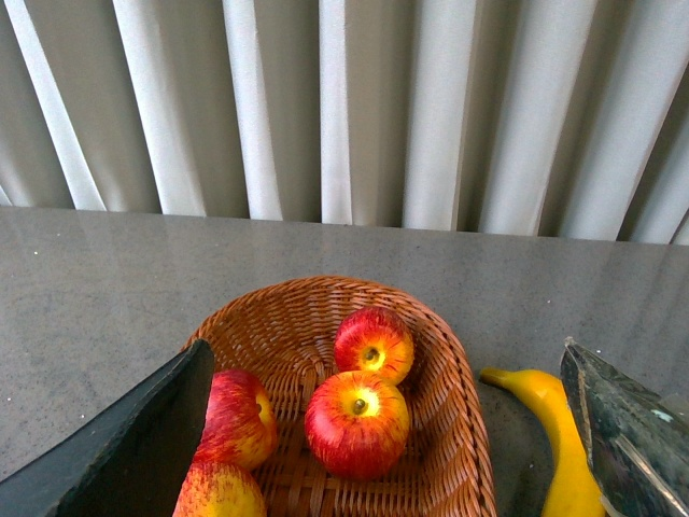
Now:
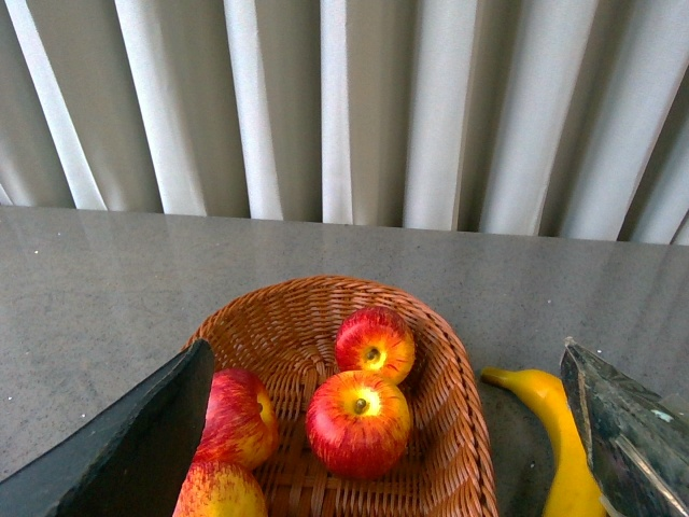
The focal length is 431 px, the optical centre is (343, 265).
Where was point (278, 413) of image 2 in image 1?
[277, 413]
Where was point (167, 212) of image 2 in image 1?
[166, 213]
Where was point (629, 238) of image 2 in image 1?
[628, 238]
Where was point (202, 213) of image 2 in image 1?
[202, 214]
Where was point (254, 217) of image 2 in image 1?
[253, 217]
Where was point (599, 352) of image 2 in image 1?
[598, 352]
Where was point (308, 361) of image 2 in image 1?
[307, 361]
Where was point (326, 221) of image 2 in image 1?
[326, 221]
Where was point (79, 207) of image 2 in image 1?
[78, 208]
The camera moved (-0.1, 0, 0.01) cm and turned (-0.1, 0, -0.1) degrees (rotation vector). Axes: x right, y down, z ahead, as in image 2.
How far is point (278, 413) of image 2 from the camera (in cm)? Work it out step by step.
Same point in image 1: (277, 413)
Lens distortion: small
With the camera's turn undone = (277, 413) rotated by (0.1, 0, 0.1) degrees = (277, 412)
Disparity in x = 277 - 278 = -1 px, too small to triangulate
Depth by eye: about 36.0 cm
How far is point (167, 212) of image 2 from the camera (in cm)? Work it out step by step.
Same point in image 1: (166, 213)
Lens distortion: small
With the camera's turn undone = (166, 213) rotated by (0.1, 0, 0.1) degrees = (166, 212)
Disparity in x = 166 - 167 = -1 px, too small to triangulate
Depth by eye: about 72.0 cm
